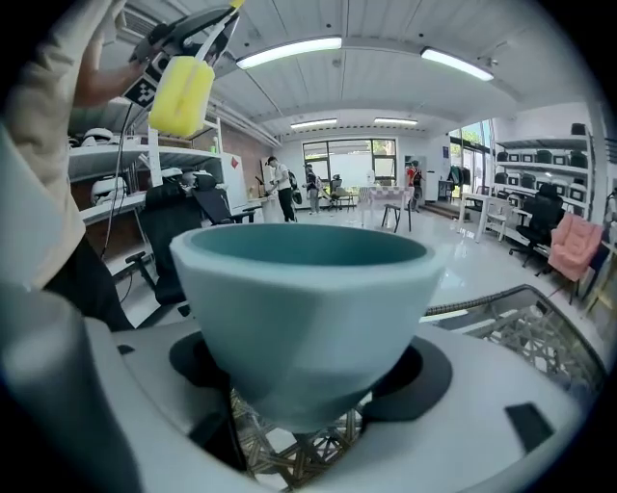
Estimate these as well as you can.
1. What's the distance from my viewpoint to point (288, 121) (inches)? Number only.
134.1
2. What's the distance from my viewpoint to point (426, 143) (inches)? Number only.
142.7
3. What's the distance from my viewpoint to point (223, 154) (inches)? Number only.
66.2
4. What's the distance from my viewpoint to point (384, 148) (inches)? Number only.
167.5
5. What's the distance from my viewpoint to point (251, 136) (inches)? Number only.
132.9
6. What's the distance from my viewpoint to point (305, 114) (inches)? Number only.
110.0
